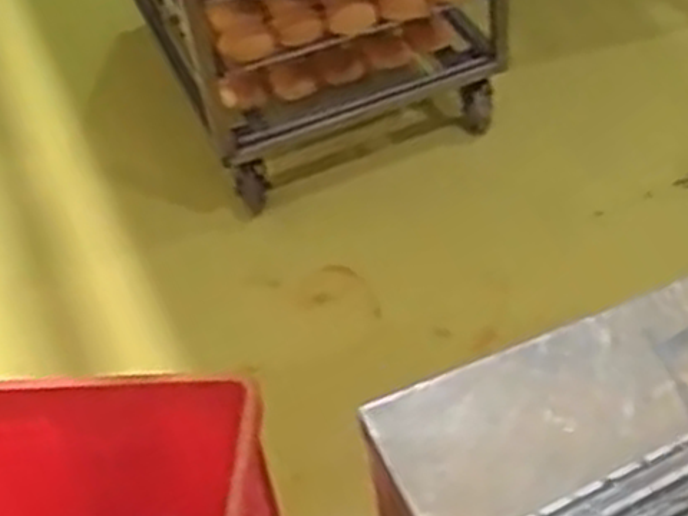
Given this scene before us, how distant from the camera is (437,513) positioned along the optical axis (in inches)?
27.34

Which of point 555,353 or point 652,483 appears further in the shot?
point 555,353

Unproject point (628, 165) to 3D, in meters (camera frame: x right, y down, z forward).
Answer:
(0.584, -0.190, 2.183)

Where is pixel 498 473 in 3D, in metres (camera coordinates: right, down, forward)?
(0.102, 0.141, 0.716)

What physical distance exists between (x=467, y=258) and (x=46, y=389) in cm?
107.8

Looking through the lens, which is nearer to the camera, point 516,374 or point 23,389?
point 516,374

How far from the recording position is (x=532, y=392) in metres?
0.753

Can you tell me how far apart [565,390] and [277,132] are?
1477 mm

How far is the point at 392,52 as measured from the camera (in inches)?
83.68

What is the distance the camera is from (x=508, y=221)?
2230mm

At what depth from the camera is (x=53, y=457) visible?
4.693ft

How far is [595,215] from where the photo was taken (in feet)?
7.072

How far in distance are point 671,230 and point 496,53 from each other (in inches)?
19.86

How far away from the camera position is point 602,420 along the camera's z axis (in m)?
0.726

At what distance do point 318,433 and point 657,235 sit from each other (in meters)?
0.817

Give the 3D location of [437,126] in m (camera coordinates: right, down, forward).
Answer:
(0.205, -0.284, 2.325)

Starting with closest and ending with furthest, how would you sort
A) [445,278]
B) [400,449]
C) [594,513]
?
[594,513]
[400,449]
[445,278]

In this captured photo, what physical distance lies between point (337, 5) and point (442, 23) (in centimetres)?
23.5

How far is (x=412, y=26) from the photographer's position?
2.093 metres

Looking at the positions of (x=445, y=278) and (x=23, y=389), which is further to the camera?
(x=445, y=278)

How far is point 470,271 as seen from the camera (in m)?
2.234

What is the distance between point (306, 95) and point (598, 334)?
1.464 m

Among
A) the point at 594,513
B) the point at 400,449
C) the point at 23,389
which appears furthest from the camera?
the point at 23,389
